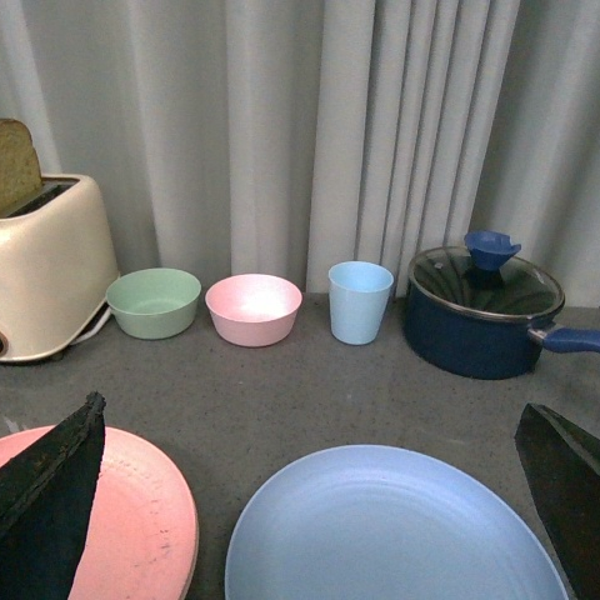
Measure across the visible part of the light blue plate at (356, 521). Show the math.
True span ≈ 20.9 cm
Edges: (238, 522), (524, 522)
Span in pixels = 524 - 238 = 286 px
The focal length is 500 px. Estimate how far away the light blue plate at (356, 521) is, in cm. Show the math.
Distance = focal length · true span / span in pixels = 500 · 20.9 / 286 = 36.5 cm
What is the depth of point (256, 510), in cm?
37.1
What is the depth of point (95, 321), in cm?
62.6
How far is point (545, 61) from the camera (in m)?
0.54
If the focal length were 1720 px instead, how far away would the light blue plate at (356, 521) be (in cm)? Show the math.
Distance = focal length · true span / span in pixels = 1720 · 20.9 / 286 = 125.7 cm
